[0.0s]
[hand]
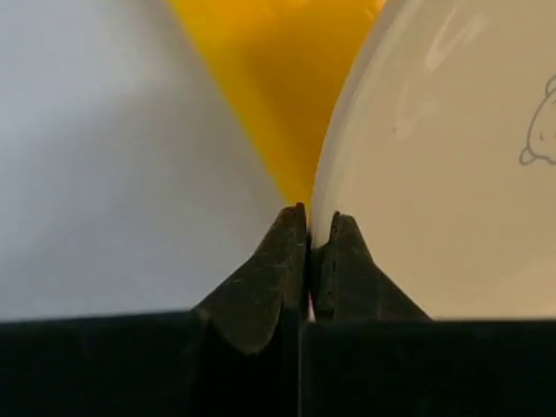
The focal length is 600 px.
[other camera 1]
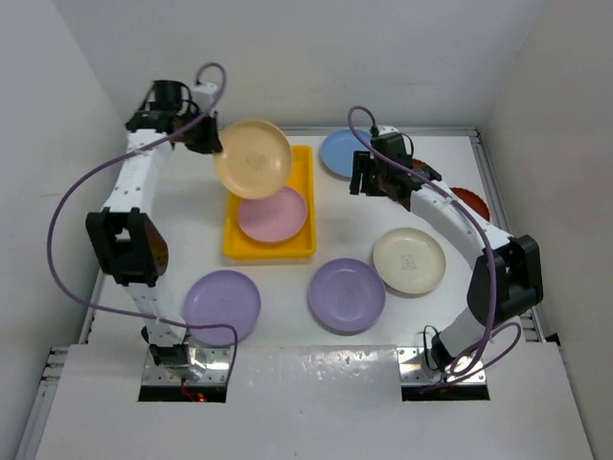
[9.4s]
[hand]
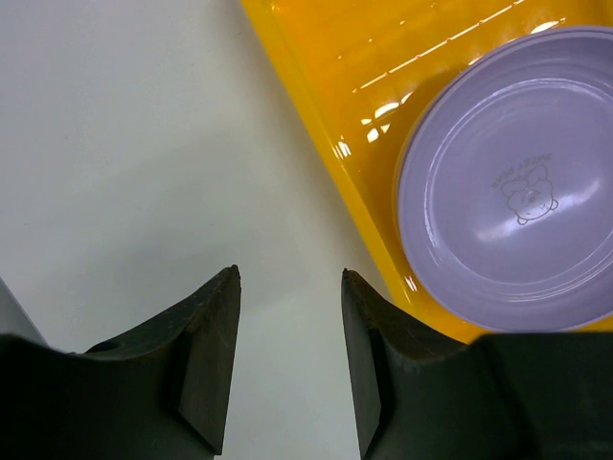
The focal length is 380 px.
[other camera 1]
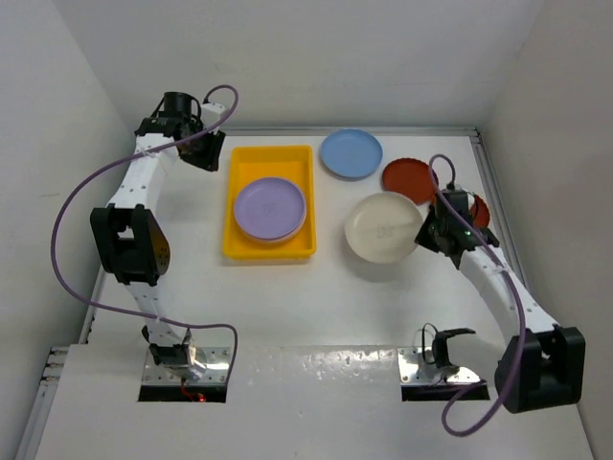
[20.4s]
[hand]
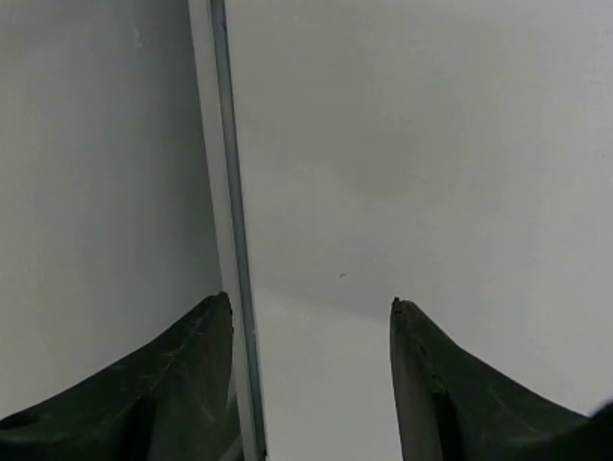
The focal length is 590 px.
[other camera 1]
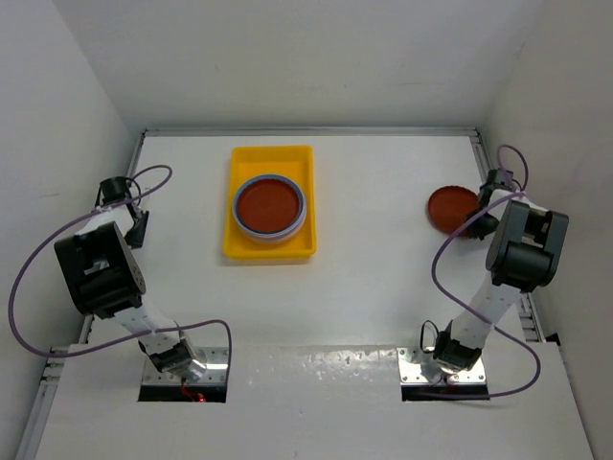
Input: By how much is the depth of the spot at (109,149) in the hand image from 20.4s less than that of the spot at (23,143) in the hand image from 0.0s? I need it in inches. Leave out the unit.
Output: 3
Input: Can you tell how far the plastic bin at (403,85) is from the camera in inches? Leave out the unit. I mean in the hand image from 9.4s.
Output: 11
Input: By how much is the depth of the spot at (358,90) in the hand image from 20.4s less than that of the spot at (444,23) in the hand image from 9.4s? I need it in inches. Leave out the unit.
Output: 4
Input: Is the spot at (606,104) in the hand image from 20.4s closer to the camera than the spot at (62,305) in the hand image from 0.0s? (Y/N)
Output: Y
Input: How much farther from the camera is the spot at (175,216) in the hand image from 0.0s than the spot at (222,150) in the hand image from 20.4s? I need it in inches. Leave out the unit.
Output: 6
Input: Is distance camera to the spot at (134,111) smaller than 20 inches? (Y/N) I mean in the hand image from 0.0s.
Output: Y
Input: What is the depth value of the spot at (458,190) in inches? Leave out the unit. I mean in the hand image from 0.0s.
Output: 6
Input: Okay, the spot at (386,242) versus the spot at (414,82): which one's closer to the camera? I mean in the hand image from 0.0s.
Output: spot at (414,82)
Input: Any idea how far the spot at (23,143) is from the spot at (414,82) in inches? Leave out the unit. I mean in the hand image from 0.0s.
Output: 11
